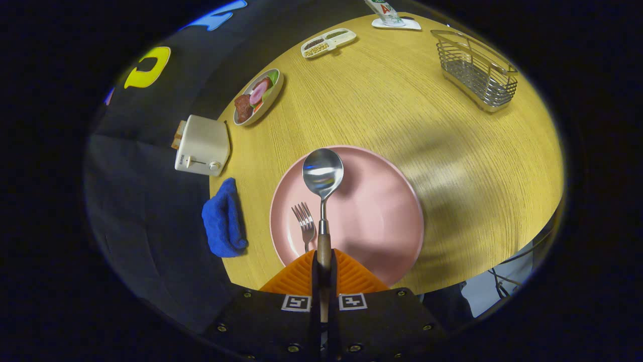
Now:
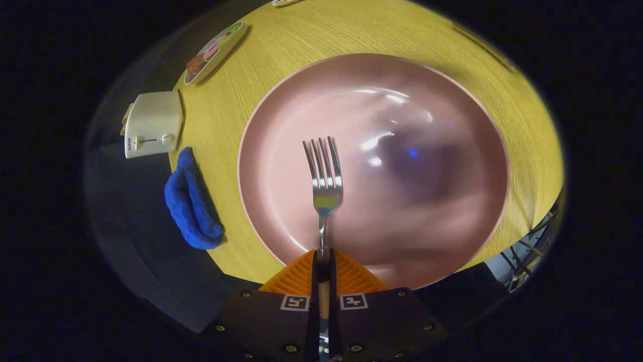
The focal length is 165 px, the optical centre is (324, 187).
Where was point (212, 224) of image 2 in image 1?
[240, 238]
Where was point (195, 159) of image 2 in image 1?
[236, 188]
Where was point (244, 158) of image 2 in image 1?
[277, 198]
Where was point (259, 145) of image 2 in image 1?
[288, 192]
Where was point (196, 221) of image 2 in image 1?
[227, 233]
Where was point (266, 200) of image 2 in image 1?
[286, 226]
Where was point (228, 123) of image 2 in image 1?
[268, 170]
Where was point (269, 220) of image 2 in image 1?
[284, 239]
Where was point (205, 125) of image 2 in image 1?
[249, 165]
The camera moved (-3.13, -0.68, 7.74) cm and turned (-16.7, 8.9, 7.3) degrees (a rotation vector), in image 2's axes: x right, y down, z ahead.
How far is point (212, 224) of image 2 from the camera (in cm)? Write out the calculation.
Match in image 1: (240, 238)
Lens distortion: too large to triangulate
Estimated depth ≈ 20.3 cm
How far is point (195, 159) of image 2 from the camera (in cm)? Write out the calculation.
Match in image 1: (236, 188)
Lens distortion: too large to triangulate
Estimated depth ≈ 20.9 cm
